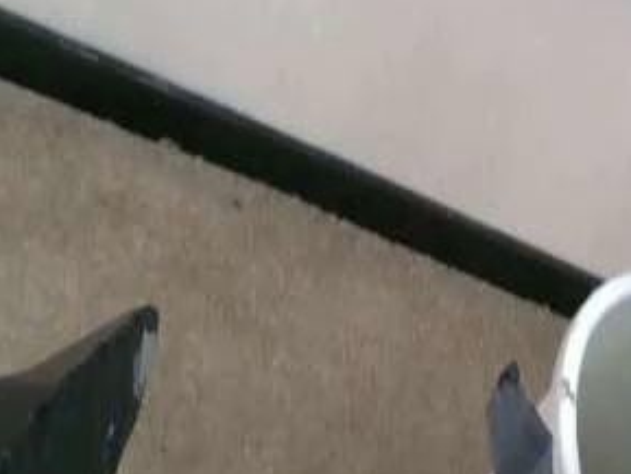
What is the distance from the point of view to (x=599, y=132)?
2.194 ft

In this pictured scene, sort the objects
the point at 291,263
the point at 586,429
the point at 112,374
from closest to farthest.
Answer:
the point at 112,374
the point at 586,429
the point at 291,263

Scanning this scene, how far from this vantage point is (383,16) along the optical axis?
622 mm

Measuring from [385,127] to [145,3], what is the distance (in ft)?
0.75

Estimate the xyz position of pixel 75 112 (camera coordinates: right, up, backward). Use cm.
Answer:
(-21.8, 8.3, -68.2)

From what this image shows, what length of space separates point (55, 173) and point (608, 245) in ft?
1.82

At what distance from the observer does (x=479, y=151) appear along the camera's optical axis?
2.271 ft

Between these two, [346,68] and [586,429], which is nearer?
[586,429]

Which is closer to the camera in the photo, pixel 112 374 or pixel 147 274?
pixel 112 374

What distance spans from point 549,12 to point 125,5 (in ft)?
1.19

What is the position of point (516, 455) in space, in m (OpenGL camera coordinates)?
(0.074, -0.060, -0.248)

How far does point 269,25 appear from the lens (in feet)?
2.08

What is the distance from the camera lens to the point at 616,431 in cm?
46.9

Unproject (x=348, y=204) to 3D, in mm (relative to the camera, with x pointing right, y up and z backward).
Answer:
(36, 23, -734)

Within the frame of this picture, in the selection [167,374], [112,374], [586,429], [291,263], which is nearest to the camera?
[112,374]

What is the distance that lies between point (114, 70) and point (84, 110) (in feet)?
0.15

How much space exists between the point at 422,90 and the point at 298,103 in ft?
0.38

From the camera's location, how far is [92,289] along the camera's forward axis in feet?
1.94

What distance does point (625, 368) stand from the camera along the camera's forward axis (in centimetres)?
43.4

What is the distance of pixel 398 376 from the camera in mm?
664

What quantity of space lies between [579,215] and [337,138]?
0.862 feet

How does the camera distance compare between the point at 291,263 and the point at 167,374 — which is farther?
the point at 291,263

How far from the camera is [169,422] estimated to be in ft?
1.82
